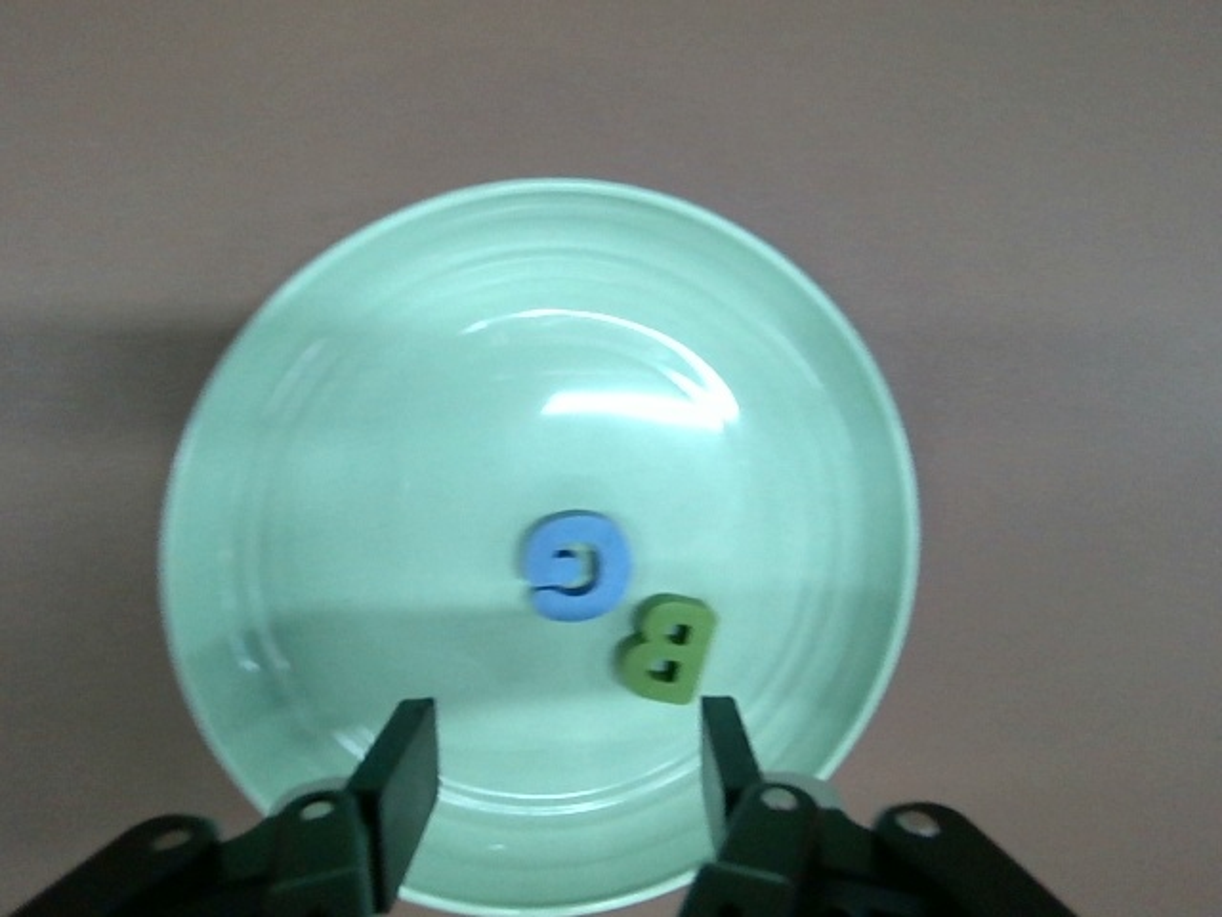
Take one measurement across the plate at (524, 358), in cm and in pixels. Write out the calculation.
Actual span ~ 19.5 cm
Opposite edges: (230, 773), (841, 314)
Apparent span = sqrt((841 - 230)**2 + (773 - 314)**2) = 764 px
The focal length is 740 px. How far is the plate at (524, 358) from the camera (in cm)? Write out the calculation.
Distance from the camera = focal length * actual span / apparent span = 740 * 19.5 / 764 = 18.9 cm
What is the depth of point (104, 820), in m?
0.200
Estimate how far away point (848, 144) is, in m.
0.219
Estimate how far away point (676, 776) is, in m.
0.219
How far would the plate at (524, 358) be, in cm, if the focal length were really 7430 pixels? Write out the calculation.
Distance from the camera = focal length * actual span / apparent span = 7430 * 19.5 / 764 = 189.6 cm
